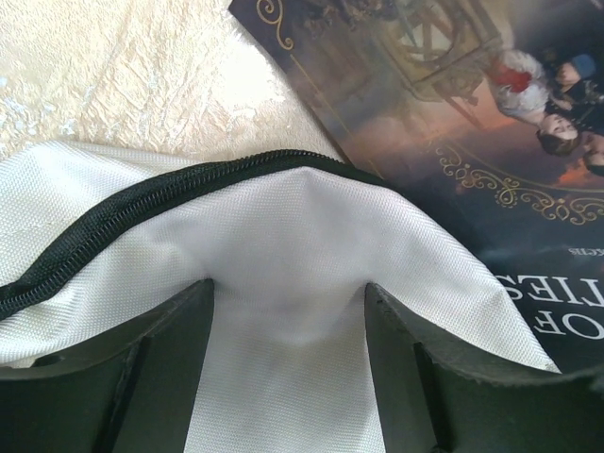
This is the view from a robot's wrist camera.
Operator: For this photo, is the spot at (547, 185) or the spot at (228, 392) closer to the camera? Format: JSON
Robot: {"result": "spot at (547, 185)"}
Operator: What's the distance to the black zipper near (142, 208) from the camera position (millimeters)? Format: JSON
Robot: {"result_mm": 120}
Operator: At what distance from the camera does the spot at (167, 71) appear (millimeters)? Format: JSON
Robot: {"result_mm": 130}
Operator: Need depth of the spot at (178, 77) from the camera. (Unit: millimeters) Format: JSON
Robot: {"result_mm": 131}
Operator: Less than 270 millimeters from the camera: is that where the spot at (333, 159) is? Format: JSON
Robot: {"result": true}
Operator: What is the depth value of the spot at (535, 154) (millimeters)? Format: JSON
Robot: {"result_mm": 115}
Operator: Give the depth of the spot at (486, 162) relative to the camera. (Unit: millimeters) Format: JSON
Robot: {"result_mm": 121}
